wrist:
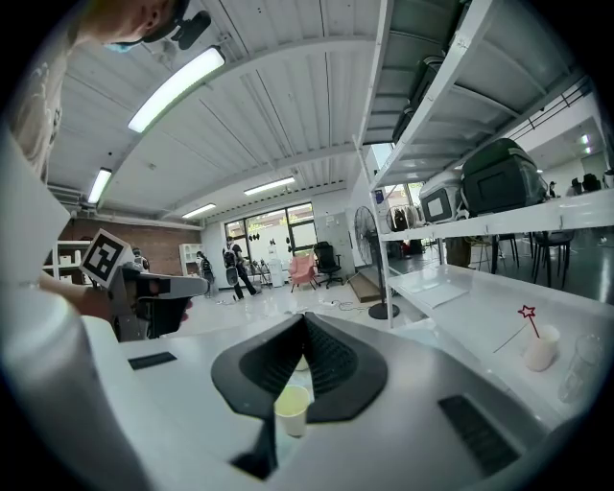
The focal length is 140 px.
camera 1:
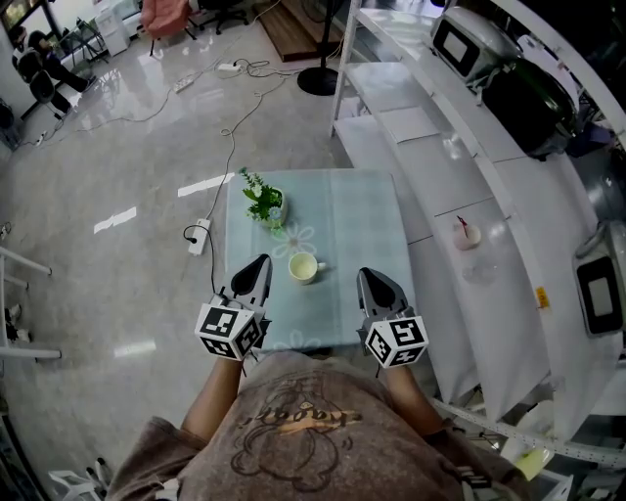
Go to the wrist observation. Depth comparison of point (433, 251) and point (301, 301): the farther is point (433, 251).
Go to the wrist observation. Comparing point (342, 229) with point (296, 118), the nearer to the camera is point (296, 118).
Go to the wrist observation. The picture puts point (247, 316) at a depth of 237 centimetres.
